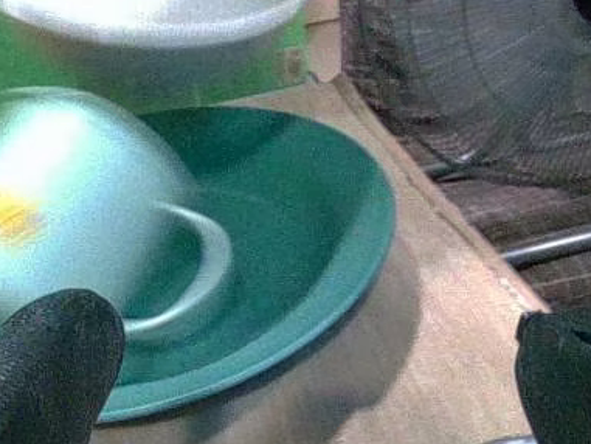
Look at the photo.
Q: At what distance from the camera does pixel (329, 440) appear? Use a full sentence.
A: Looking through the camera, pixel (329, 440) is about 21.9 centimeters away.
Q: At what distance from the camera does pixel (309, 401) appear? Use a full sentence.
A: Looking through the camera, pixel (309, 401) is about 23.2 centimeters away.
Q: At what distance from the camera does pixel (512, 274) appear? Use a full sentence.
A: Looking through the camera, pixel (512, 274) is about 27.7 centimeters away.
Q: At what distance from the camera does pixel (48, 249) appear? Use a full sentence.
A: Looking through the camera, pixel (48, 249) is about 20.4 centimeters away.
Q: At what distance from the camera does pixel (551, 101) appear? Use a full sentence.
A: Looking through the camera, pixel (551, 101) is about 67.2 centimeters away.
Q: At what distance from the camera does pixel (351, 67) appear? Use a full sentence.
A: Looking through the camera, pixel (351, 67) is about 70.8 centimeters away.
